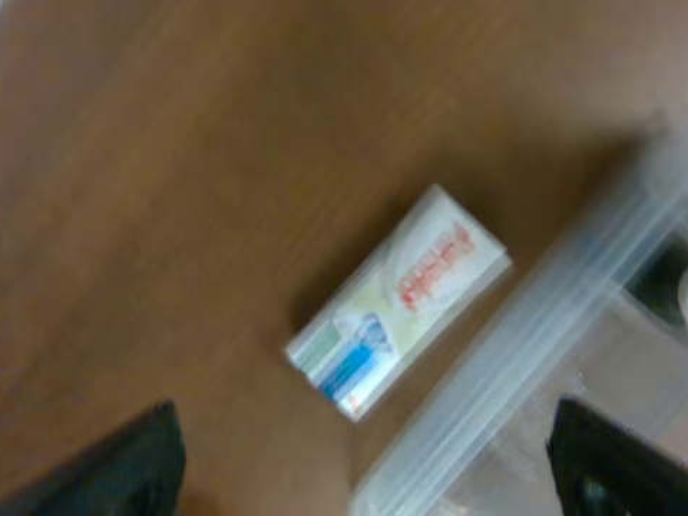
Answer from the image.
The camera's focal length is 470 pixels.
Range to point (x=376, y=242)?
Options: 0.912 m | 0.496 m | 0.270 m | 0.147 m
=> 0.270 m
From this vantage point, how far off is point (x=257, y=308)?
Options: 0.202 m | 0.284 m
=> 0.284 m
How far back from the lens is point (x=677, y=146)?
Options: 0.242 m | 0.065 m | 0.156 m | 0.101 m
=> 0.242 m
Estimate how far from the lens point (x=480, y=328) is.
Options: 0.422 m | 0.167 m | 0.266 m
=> 0.266 m
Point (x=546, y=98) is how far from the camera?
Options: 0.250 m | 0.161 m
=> 0.250 m
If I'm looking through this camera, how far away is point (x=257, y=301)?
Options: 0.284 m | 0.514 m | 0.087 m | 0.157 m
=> 0.284 m
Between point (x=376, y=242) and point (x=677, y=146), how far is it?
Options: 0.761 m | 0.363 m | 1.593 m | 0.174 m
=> 0.174 m
